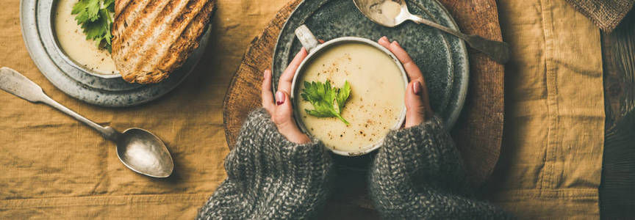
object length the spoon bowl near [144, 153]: 7.4 cm
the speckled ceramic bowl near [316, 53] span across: 10.6 cm
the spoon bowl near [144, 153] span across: 4.7 cm
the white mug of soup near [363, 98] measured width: 11.3 cm
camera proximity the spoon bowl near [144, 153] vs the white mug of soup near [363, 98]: The white mug of soup
